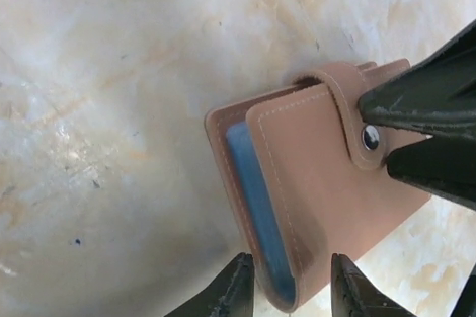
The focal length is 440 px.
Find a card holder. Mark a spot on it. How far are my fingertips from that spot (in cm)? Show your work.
Where the fingertips would meet: at (291, 265), depth ≈ 14.9 cm
Card holder: at (336, 203), depth ≈ 16.4 cm
Forward = object depth - fingertip depth = 16.4 - 14.9 = 1.5 cm
Right of the fingertips ≈ 1.7 cm
Down from the fingertips ≈ -2.1 cm
Total distance = √(forward² + right² + down²) = √(1.5² + 1.7² + (-2.1)²) = 3.1 cm
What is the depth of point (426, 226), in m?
0.25
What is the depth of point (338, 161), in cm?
16.2
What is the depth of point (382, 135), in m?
0.18
